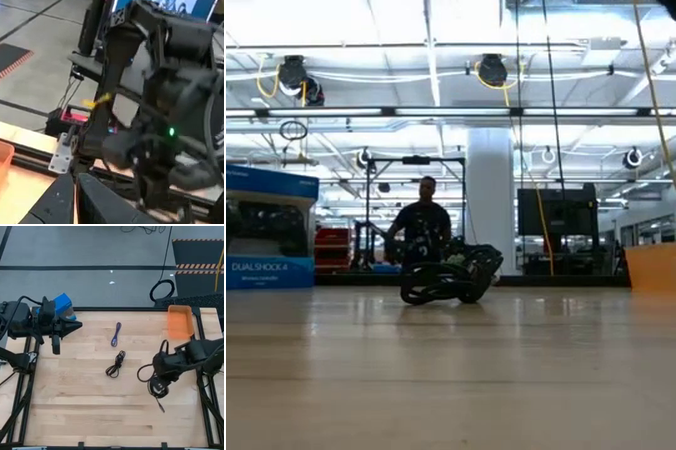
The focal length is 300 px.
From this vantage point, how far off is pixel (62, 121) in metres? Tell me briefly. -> Pixel (62, 121) appears at a camera distance of 1.8 meters.
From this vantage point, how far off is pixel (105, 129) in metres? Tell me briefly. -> Pixel (105, 129) appears at a camera distance of 0.7 meters.
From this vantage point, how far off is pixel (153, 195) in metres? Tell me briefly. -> Pixel (153, 195) appears at a camera distance of 0.4 meters.
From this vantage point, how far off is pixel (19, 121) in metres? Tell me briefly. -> Pixel (19, 121) appears at a camera distance of 2.4 meters.
